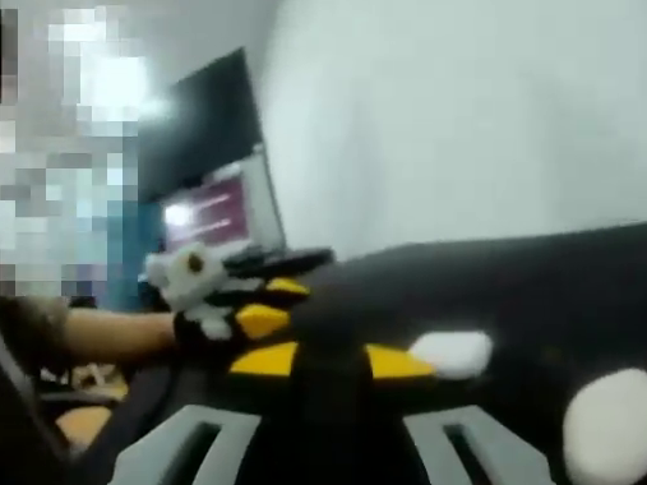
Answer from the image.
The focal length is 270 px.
The camera is separated from the spot at pixel 232,186 by eight hundred fifty-one millimetres.
The image puts the spot at pixel 425,215 at a depth of seven hundred fifty-four millimetres.
Taking depth into account, the spot at pixel 343,112 and the spot at pixel 232,186 are five hundred sixteen millimetres apart.
The spot at pixel 211,7 sits one thousand ninety-five millimetres from the camera.
The white case near 453,355 appears at a camera distance of one hundred forty-five millimetres.
The camera sees the spot at pixel 374,226 at a depth of one thousand forty-six millimetres.
